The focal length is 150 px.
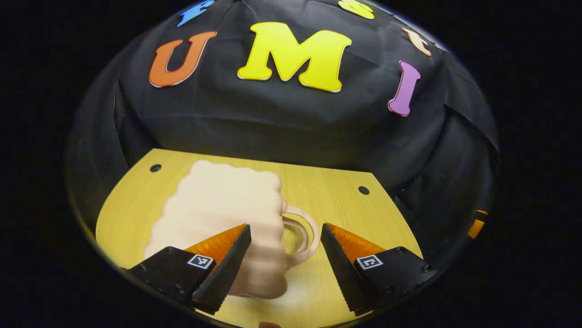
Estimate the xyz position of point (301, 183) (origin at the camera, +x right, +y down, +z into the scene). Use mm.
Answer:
(38, 68, 484)

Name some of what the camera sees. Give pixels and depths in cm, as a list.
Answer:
- worktop (345, 200): 44.7 cm

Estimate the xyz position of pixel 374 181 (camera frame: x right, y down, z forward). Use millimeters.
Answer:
(390, 81, 584)

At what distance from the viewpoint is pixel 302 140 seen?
502 mm

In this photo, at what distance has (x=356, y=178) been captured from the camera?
0.570m

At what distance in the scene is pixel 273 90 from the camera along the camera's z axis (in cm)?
37.8

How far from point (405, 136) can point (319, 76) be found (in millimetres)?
518

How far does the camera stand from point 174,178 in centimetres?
36.0

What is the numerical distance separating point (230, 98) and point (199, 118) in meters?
0.138

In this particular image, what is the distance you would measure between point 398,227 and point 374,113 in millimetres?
489

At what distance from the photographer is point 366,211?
1.365ft

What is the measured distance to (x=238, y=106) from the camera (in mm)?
398

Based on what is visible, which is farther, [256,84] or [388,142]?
[388,142]

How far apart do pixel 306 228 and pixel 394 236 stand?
0.320 m

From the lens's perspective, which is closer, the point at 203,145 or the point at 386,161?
the point at 203,145

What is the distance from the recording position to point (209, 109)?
0.389m

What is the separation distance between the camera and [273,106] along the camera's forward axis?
0.411m

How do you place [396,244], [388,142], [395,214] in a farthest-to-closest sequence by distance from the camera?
[388,142], [395,214], [396,244]
